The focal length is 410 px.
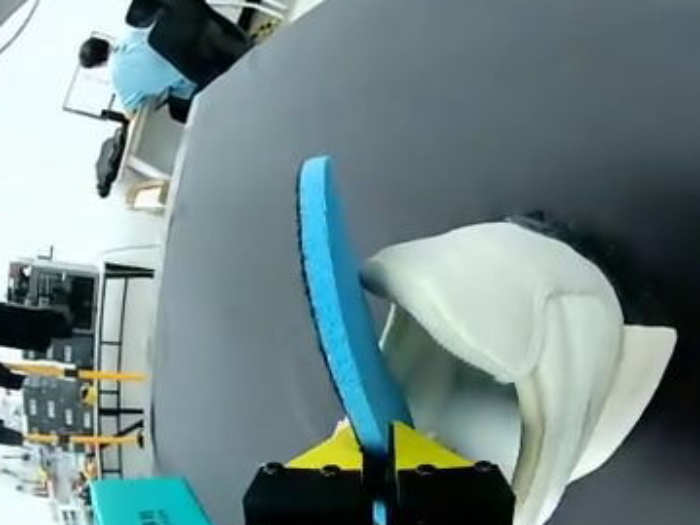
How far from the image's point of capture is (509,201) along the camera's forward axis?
8.04 inches

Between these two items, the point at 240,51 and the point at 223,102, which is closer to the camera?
the point at 223,102

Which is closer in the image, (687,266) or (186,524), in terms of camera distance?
(687,266)

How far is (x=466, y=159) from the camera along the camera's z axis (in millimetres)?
230

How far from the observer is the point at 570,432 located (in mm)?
93

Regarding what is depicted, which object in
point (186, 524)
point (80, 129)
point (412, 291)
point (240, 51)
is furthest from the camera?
point (80, 129)

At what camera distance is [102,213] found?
2.54 meters

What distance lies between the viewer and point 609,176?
0.16 metres

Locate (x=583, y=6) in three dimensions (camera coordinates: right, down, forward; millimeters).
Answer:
(131, -149, 175)

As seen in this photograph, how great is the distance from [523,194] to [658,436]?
0.14m

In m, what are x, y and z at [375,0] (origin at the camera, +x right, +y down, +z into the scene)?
(0.020, -0.248, 0.335)

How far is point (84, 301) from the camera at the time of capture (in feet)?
7.06

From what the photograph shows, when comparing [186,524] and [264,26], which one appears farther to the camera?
[264,26]

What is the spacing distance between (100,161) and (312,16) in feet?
8.29

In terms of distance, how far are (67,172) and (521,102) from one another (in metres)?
3.00

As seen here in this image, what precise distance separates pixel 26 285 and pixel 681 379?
9.096 feet

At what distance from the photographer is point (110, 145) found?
2.25m

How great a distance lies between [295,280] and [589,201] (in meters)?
0.25

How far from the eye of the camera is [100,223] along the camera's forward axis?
99.60 inches

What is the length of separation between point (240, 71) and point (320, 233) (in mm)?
599

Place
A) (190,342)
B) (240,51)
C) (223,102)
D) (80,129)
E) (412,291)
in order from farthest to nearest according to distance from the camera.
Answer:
(80,129), (240,51), (223,102), (190,342), (412,291)

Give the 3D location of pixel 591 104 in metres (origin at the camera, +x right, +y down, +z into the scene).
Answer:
(0.121, -0.081, 0.172)

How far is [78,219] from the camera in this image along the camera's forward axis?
95.38 inches
